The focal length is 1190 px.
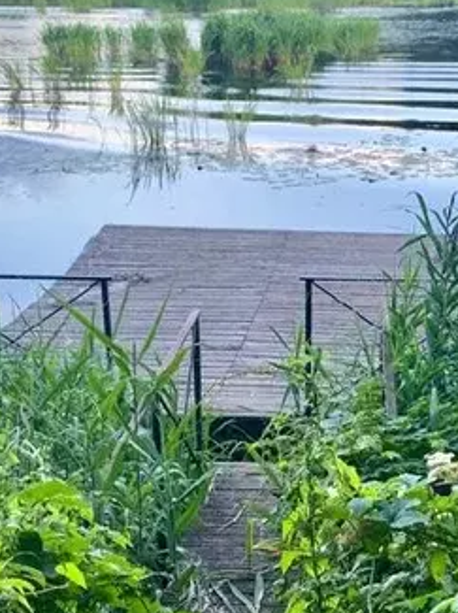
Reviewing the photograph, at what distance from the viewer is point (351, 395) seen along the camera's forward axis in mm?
3960

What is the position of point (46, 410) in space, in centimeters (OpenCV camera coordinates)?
(-51, 29, 333)

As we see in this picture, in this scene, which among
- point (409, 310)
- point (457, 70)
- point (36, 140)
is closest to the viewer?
point (409, 310)

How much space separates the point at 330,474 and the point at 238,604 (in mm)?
808

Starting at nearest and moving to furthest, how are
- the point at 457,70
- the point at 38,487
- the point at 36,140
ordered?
the point at 38,487 → the point at 36,140 → the point at 457,70

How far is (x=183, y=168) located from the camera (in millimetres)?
14989

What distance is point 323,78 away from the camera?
1999 centimetres

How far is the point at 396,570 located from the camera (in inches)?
80.3

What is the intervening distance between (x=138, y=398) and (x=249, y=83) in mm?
16251

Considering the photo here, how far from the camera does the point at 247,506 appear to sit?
3743 mm

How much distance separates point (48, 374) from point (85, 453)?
62cm

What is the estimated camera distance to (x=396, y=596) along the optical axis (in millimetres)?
1922

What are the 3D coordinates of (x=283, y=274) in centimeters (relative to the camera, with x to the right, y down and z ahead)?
(42, -24, 908)

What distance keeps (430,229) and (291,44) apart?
1571 cm

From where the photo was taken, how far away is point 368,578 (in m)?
2.09

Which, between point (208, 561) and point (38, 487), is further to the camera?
point (208, 561)

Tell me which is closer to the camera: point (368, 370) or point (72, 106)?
point (368, 370)

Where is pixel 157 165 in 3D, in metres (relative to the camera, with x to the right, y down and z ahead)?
(-0.89, -1.75, 15.14)

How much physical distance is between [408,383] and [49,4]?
22669mm

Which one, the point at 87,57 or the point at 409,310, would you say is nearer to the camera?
the point at 409,310

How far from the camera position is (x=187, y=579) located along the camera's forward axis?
2.91 meters

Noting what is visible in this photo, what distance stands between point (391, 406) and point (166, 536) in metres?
0.76

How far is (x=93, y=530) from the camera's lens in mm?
1386
